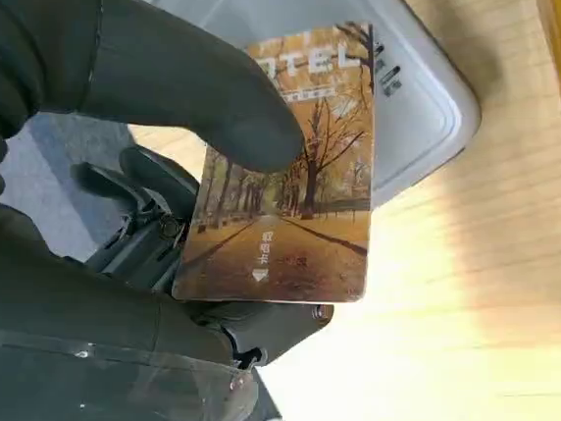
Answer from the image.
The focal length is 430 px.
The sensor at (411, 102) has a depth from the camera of 0.131 m.
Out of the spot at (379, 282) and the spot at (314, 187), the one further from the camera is the spot at (379, 282).
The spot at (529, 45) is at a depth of 0.139 m.
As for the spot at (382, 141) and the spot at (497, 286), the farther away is the spot at (497, 286).
